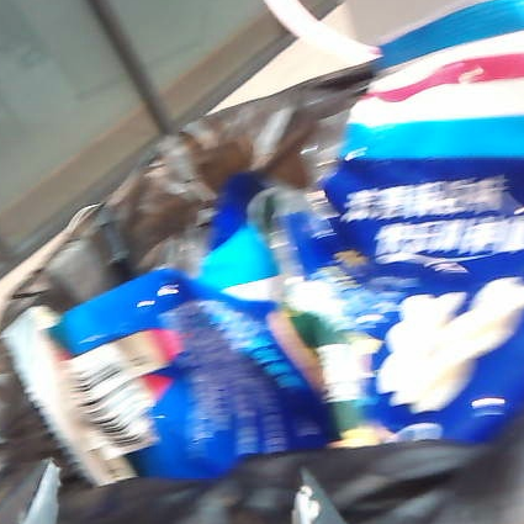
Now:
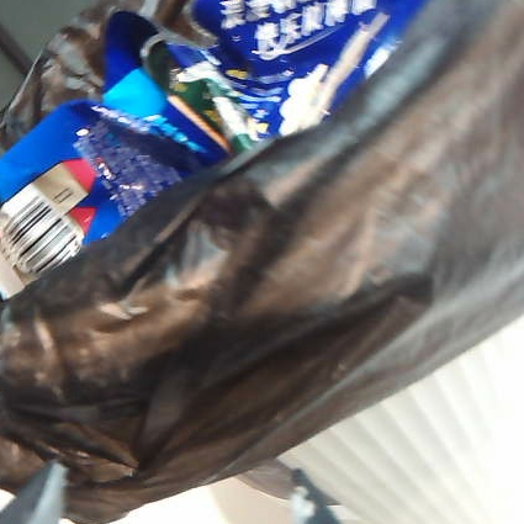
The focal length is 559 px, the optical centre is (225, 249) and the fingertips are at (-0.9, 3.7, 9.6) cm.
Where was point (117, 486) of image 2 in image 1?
out of view
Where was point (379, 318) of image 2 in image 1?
out of view
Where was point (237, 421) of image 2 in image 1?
out of view
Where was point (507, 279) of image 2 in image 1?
out of view
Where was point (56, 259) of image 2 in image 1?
[119, 417]
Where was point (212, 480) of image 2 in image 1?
out of view
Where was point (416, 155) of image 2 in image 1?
out of view
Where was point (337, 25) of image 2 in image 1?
[481, 253]
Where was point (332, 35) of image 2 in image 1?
[472, 262]
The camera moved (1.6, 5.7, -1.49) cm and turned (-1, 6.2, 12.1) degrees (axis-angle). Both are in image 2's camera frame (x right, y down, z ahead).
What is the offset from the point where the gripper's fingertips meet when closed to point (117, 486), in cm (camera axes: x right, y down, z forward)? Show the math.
Same point in image 1: out of view, so can't triangulate
Depth ≈ 13.9 cm
Right of the camera = (x - centre x) × depth / focal length = (117 - 225) × 13.9 / 559 = -2.7 cm
Down from the camera = (y - centre y) × depth / focal length = (486 - 249) × 13.9 / 559 = 5.9 cm
From the fingertips = (right, down, depth) - fingertips = (-2.7, 5.9, 13.9) - (-0.9, 3.7, 9.6) = (-1.8, 2.2, 4.3) cm
Is that point where the fingertips would close? no
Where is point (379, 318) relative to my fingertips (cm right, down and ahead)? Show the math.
Same point in image 1: out of view, so can't triangulate
Depth ≈ 10.9 cm
Right of the camera = (x - centre x) × depth / focal length = (379 - 225) × 10.9 / 559 = 3.0 cm
Down from the camera = (y - centre y) × depth / focal length = (318 - 249) × 10.9 / 559 = 1.3 cm
From the fingertips = (right, down, depth) - fingertips = (3.0, 1.3, 10.9) - (-0.9, 3.7, 9.6) = (3.9, -2.4, 1.3) cm
Is that point where the fingertips would close? no
